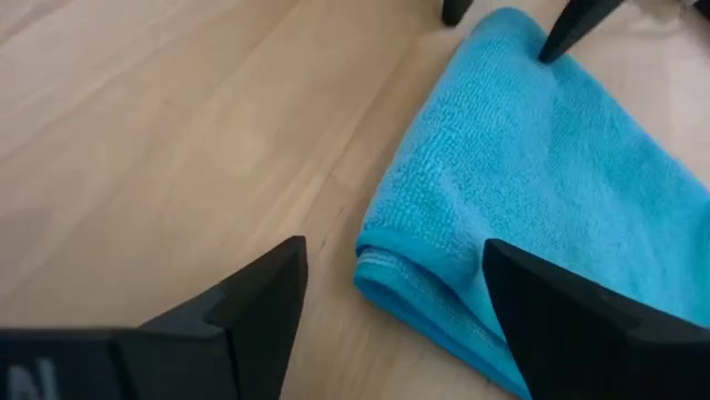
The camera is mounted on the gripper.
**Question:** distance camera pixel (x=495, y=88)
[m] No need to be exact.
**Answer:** 0.15 m.

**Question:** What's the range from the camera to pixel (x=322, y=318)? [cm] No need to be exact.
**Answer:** 11 cm, roughly.

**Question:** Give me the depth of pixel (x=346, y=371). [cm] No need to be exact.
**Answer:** About 11 cm from the camera.

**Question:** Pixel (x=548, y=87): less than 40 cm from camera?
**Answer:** Yes

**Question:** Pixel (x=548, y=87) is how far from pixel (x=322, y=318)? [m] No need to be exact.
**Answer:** Around 0.14 m.

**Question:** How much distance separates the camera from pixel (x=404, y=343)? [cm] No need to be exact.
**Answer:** That's 12 cm.

